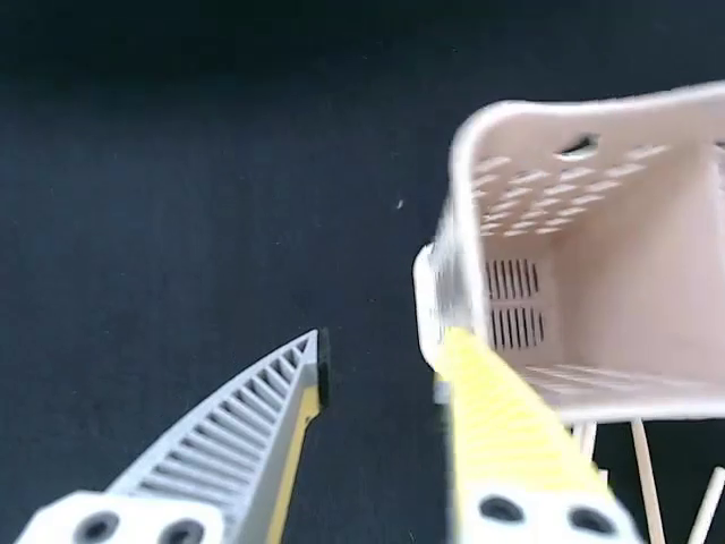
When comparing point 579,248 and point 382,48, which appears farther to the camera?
point 382,48

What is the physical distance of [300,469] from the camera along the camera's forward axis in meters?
0.260

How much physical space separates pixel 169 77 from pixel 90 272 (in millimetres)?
116

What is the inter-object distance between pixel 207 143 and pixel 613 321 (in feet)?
0.720

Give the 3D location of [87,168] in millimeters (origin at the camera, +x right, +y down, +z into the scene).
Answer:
(-145, -54, 286)

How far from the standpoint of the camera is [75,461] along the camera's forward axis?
10.46 inches

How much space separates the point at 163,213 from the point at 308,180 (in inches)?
3.18

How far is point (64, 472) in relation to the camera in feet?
0.871

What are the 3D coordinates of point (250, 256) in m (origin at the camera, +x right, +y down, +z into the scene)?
(-0.053, -0.005, 0.275)

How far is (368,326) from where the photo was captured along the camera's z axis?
267mm

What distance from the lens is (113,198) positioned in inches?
11.13

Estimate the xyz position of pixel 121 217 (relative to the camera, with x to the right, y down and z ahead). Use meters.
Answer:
(-0.124, -0.026, 0.281)

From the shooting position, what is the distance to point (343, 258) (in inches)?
10.73

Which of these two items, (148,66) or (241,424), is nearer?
(241,424)

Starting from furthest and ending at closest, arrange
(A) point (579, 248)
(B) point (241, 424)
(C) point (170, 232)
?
(C) point (170, 232) → (A) point (579, 248) → (B) point (241, 424)

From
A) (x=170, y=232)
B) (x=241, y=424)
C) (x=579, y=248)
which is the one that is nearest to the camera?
(x=241, y=424)

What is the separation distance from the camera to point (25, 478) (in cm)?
26.6

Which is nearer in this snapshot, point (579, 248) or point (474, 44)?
point (579, 248)

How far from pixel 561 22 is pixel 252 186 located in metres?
0.191

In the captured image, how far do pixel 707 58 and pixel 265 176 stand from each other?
9.67 inches

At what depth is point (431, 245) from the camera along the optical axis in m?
0.270

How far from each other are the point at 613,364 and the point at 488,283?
0.071 m

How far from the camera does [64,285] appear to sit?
27.8cm
